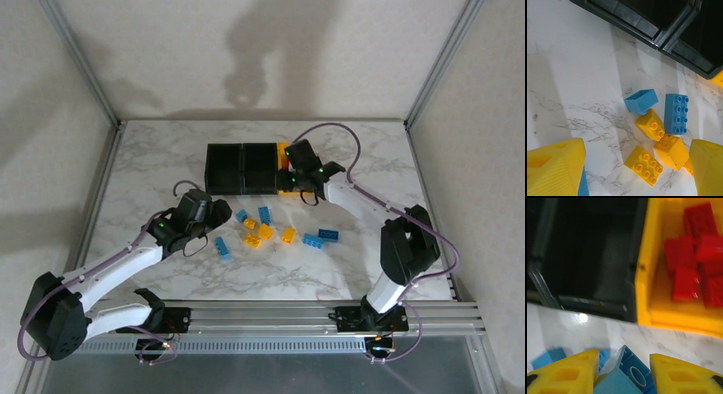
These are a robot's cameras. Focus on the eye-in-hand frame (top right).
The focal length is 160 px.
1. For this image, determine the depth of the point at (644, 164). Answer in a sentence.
In this image, the depth of the point at (644, 164) is roughly 21.3 centimeters.
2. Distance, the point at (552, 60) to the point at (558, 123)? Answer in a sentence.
The straight-line distance between the point at (552, 60) and the point at (558, 123) is 7.0 centimeters.
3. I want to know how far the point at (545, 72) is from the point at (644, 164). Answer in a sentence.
Going straight from the point at (545, 72) to the point at (644, 164) covers 16.5 centimeters.
